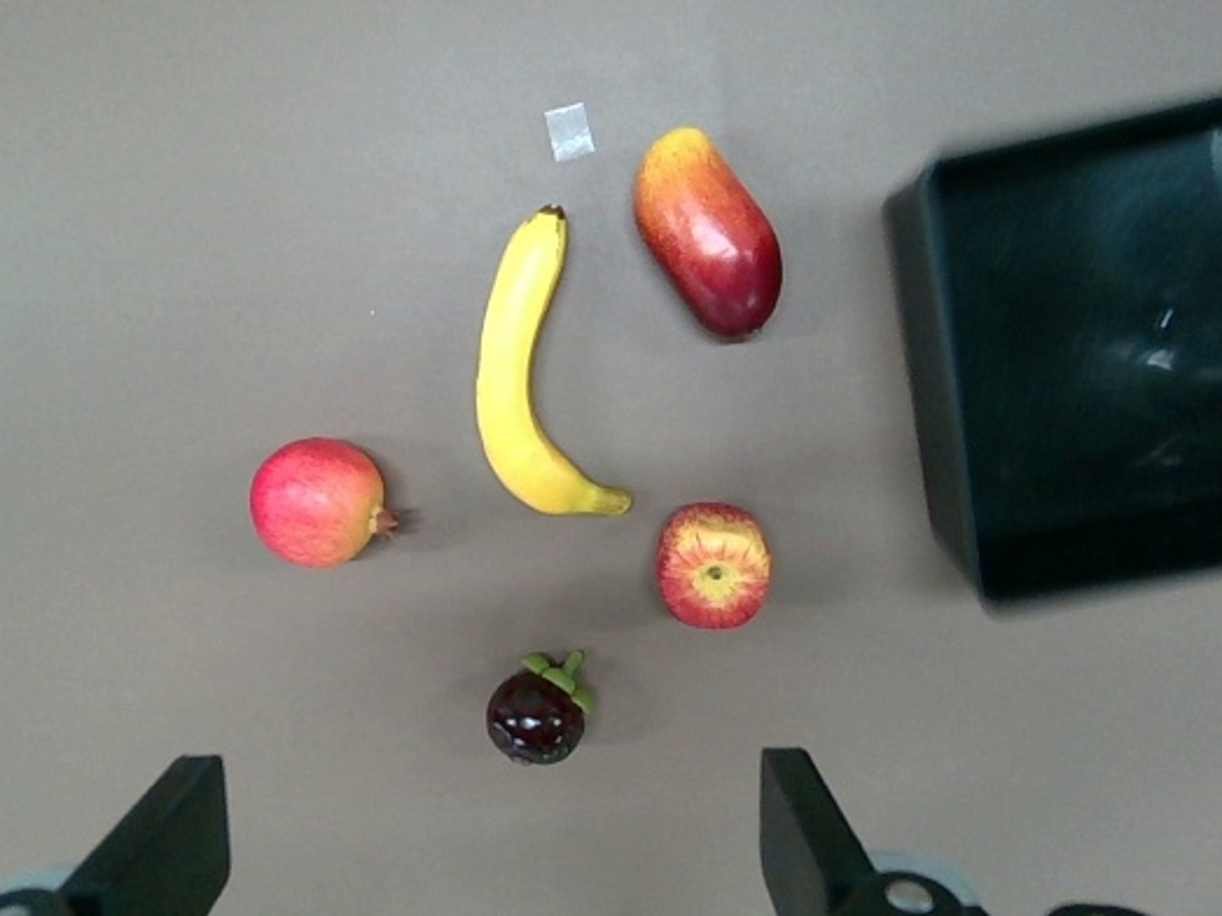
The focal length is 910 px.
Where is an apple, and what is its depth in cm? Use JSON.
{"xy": [713, 561], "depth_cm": 51.1}
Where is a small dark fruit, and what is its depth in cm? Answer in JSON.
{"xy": [536, 711], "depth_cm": 54.5}
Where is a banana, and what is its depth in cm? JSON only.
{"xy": [526, 456], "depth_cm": 53.6}
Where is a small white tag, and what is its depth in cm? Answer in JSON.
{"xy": [566, 122], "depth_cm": 53.7}
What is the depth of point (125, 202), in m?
0.56
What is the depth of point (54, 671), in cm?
61.5
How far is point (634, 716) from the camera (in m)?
0.60
